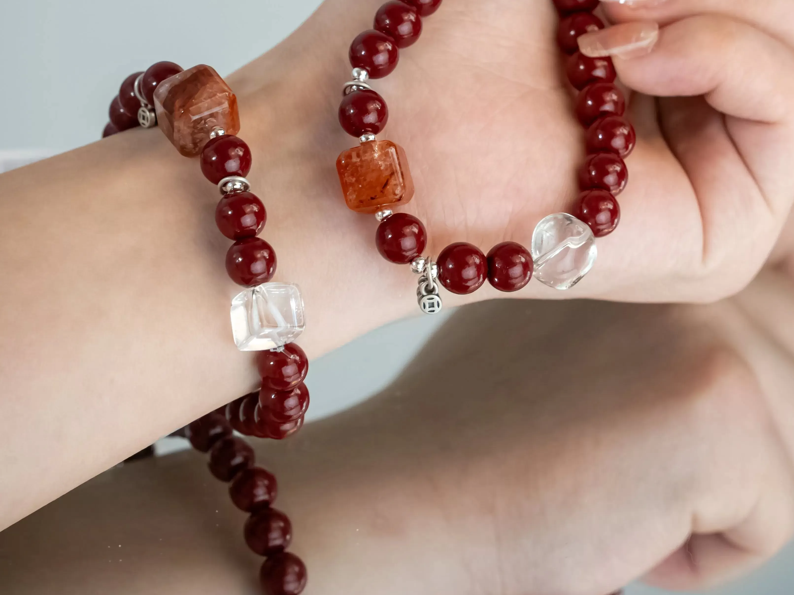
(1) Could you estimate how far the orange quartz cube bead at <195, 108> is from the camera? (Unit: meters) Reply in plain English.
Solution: About 0.28 m from the camera.
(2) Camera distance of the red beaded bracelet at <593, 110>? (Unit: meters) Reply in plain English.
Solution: The camera is 0.30 m from the red beaded bracelet at <593, 110>.
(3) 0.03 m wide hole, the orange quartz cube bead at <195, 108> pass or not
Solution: Yep
